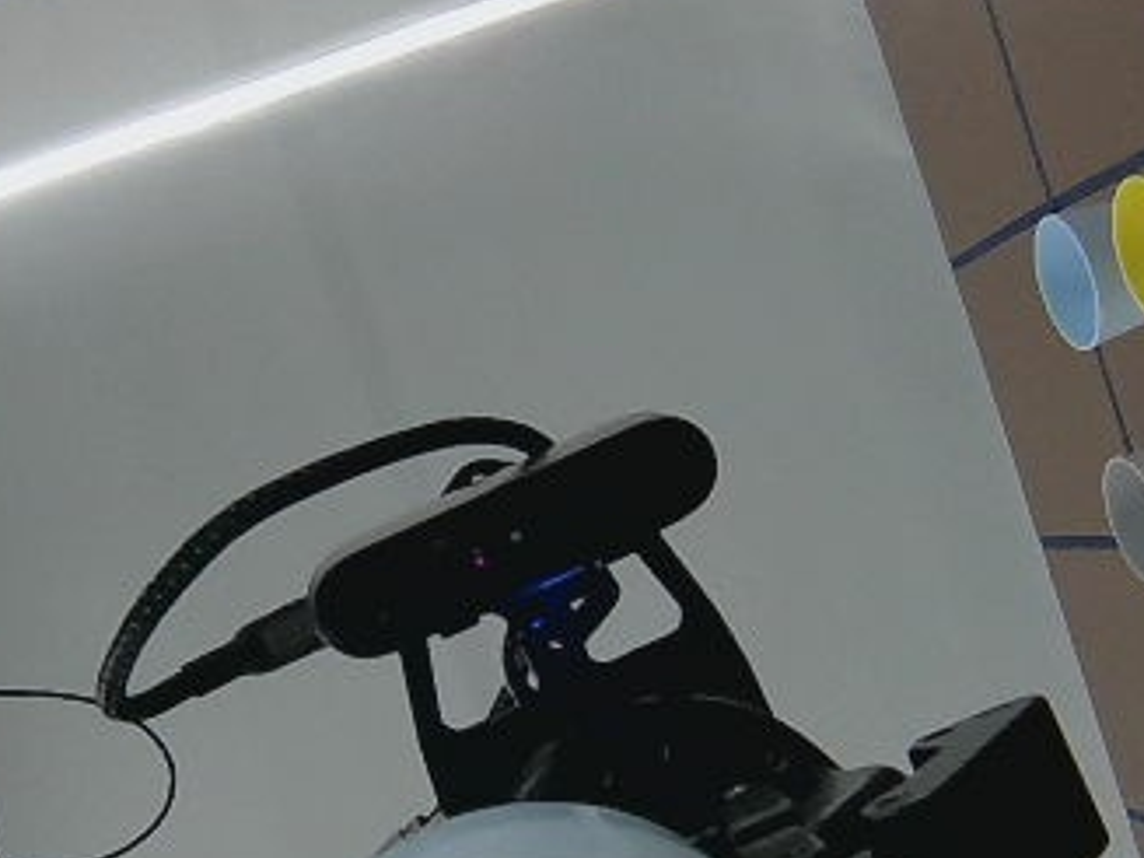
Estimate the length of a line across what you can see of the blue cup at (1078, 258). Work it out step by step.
True size ~ 7.4 cm
Endpoints: (1065, 211), (1103, 342)
Size in the image = sqrt((1103 - 1065)**2 + (342 - 211)**2) = 136 px
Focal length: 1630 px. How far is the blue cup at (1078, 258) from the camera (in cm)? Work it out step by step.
Depth = focal length * true size / size in the image = 1630 * 7.4 / 136 = 88.7 cm
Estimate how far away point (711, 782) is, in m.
0.30
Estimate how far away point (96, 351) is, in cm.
208.9
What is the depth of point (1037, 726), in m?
0.26
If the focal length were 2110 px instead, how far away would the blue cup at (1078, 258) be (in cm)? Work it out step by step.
Depth = focal length * true size / size in the image = 2110 * 7.4 / 136 = 114.8 cm
